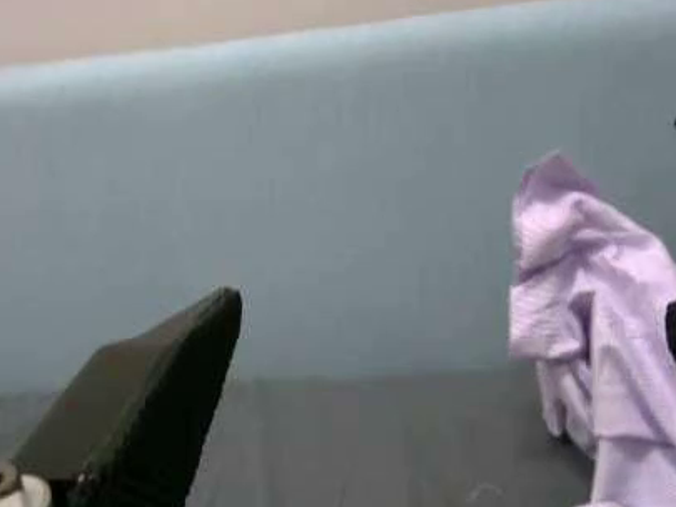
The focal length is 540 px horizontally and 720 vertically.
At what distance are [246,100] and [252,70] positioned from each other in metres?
0.03

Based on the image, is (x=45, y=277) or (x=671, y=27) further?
(x=45, y=277)

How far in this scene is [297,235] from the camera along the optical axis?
0.81 m

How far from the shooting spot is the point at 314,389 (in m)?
0.75

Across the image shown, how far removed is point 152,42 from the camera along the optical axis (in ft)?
3.12

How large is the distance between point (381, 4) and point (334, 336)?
39.4 cm

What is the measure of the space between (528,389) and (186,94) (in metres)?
0.55

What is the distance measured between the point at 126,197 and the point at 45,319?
0.697 ft

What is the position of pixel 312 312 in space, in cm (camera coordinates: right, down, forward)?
(-3.5, 6.7, 82.6)

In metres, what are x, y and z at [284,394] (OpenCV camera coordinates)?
(-0.070, 0.143, 0.744)

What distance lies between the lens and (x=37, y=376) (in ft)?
3.07

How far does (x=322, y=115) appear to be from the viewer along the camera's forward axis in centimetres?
76.7

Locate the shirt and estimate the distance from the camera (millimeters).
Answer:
(613, 397), 419 millimeters

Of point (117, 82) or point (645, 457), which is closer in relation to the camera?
point (645, 457)

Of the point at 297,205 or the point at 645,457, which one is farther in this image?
the point at 297,205

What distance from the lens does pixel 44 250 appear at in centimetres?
88.8

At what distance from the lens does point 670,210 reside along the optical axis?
699mm

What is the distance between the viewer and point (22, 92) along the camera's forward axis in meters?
0.85
